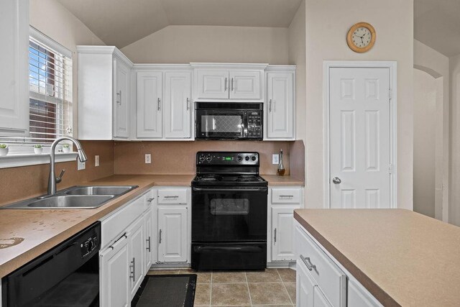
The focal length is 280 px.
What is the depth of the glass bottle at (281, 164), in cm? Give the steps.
Edges: (281, 149), (281, 175)
Physical size ~ 31.4 cm
Apparent size = 175 - 149 = 26 px
Distance from the camera = focal length * physical size / apparent size = 280 * 31.4 / 26 = 338.2 cm
